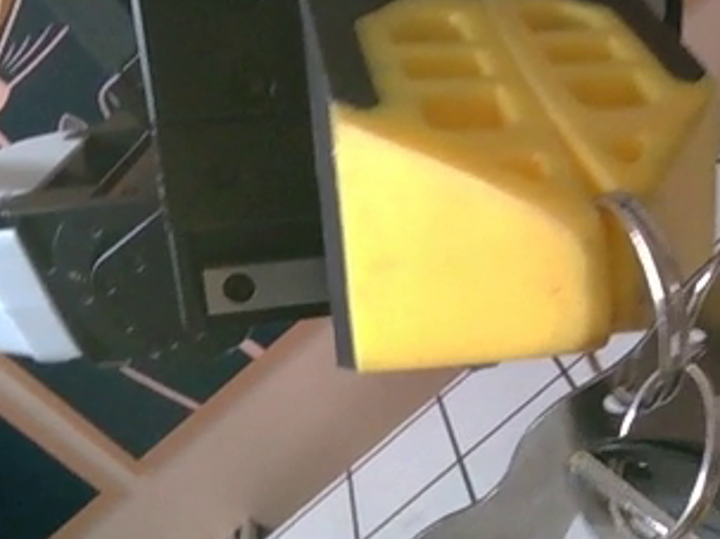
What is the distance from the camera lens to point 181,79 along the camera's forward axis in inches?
6.29

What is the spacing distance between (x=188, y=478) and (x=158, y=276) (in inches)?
24.45

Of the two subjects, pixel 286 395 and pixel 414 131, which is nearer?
pixel 414 131

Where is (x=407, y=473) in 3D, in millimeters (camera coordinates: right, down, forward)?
(38, 157, 723)

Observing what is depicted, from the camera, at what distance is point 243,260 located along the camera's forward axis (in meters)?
0.179

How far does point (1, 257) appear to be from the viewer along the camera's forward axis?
0.289m

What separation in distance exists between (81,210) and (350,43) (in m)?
0.163

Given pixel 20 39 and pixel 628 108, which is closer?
pixel 628 108

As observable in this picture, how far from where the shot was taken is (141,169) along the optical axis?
28.8 cm

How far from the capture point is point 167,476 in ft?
2.801

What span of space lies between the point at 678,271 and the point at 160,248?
19.2 cm

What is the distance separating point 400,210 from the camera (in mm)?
109

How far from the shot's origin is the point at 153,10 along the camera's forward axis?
0.155m

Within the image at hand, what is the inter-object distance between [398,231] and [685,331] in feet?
0.115

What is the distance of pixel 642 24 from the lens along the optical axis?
0.131 metres

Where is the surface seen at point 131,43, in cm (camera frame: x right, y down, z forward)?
(-5.7, -5.8, 25.3)

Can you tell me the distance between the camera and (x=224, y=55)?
159mm

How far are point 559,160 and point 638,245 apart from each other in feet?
0.049

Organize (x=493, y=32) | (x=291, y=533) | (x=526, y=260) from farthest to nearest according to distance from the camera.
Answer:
(x=291, y=533)
(x=493, y=32)
(x=526, y=260)

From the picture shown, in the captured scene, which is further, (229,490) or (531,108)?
(229,490)

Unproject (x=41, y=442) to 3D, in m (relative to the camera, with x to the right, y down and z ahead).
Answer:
(-0.264, 0.147, 0.833)

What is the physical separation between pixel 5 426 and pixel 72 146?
1.875 feet

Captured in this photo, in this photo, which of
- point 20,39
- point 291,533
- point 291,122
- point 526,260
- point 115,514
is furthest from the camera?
point 115,514
